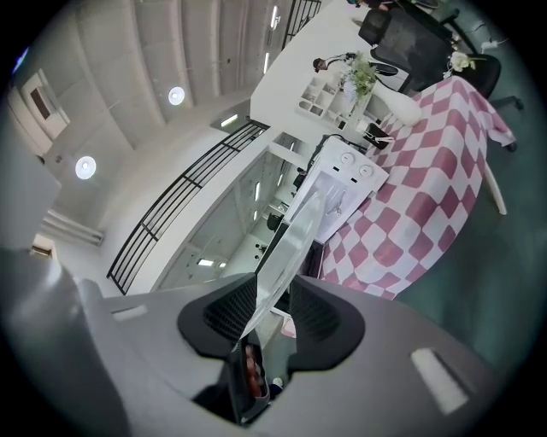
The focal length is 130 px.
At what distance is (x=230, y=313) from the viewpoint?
73 millimetres

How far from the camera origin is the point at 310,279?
0.303ft

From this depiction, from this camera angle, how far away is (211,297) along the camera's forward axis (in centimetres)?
6.3

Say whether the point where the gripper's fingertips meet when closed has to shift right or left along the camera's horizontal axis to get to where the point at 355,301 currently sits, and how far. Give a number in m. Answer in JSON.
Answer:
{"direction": "right", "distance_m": 0.054}

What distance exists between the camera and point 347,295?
2.60 inches

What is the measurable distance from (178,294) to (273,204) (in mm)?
3933

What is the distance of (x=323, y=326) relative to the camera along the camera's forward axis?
0.208 ft

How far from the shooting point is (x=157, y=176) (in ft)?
5.75

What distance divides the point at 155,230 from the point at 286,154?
3.00 metres

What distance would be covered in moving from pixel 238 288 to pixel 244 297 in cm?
1.6

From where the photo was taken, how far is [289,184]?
3.98 metres

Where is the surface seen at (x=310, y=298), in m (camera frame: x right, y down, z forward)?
(0.025, 0.057, 0.077)

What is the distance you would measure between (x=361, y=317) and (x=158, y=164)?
290.4 centimetres

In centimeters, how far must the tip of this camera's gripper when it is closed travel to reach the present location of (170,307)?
7.5

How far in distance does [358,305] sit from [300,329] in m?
0.06

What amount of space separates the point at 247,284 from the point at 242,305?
0.02 meters

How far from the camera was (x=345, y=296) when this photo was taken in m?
0.07

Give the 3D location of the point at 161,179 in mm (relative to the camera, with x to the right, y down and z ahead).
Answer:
(-1949, -617, 1791)

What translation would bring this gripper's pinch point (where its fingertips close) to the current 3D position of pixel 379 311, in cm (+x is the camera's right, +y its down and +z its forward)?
(6.3, -0.1, -5.9)

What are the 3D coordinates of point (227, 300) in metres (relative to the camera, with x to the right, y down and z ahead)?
(-0.029, 0.054, 0.070)

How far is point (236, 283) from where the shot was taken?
0.08m
